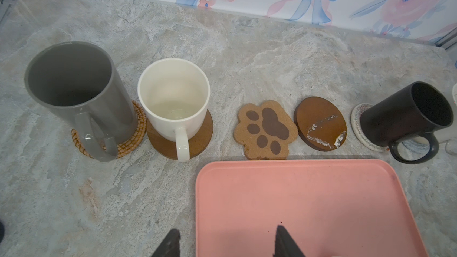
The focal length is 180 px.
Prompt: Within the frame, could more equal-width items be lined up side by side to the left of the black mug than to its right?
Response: yes

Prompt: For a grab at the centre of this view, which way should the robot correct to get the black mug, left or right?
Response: right

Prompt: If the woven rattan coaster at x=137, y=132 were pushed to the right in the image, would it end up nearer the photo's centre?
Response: yes

